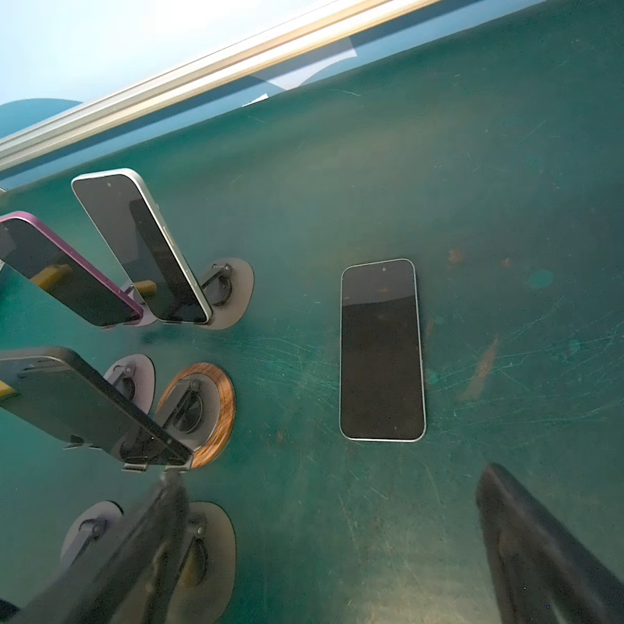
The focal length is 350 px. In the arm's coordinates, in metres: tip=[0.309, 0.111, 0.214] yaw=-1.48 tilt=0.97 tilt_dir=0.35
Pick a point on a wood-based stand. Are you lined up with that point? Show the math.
Wood-based stand: pixel (225, 411)
Going straight down, the gripper lands at: (416, 476)
Error right in the picture ≈ -0.173 m
Error up in the picture ≈ 0.052 m
Picture right, in the arm's axes = (cos(yaw), sin(yaw)) = (cos(-1.48), sin(-1.48)) = (0.091, -0.996)
Picture up, in the arm's axes = (-sin(yaw), cos(yaw)) = (0.996, 0.091)
Move = error right × picture right + error up × picture up = -0.173 × (0.091, -0.996) + 0.052 × (0.996, 0.091) = (0.036, 0.177) m
New position = tip + move = (0.309, 0.111) + (0.036, 0.177) = (0.345, 0.288) m
Length of the move = √(0.036² + 0.177²) = 0.181 m
Lined up (within 0.02 m)? 0.181 ≥ 0.02, so no
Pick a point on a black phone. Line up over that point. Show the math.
Black phone: pixel (77, 399)
Going straight down, the gripper lands at: (416, 476)
Error right in the picture ≈ -0.202 m
Error up in the picture ≈ 0.044 m
Picture right, in the arm's axes = (cos(yaw), sin(yaw)) = (cos(-1.48), sin(-1.48)) = (0.091, -0.996)
Picture up, in the arm's axes = (-sin(yaw), cos(yaw)) = (0.996, 0.091)
Move = error right × picture right + error up × picture up = -0.202 × (0.091, -0.996) + 0.044 × (0.996, 0.091) = (0.025, 0.205) m
New position = tip + move = (0.309, 0.111) + (0.025, 0.205) = (0.334, 0.316) m
Length of the move = √(0.025² + 0.205²) = 0.207 m
Lined up before moving (within 0.02 m)? 0.207 ≥ 0.02, so no
